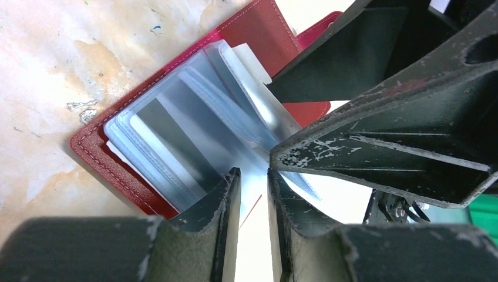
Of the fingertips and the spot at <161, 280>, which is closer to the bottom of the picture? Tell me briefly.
The spot at <161, 280> is closer to the bottom edge than the fingertips.
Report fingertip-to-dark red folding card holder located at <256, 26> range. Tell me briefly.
About 10.5 centimetres.
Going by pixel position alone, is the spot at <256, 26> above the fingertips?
Yes.
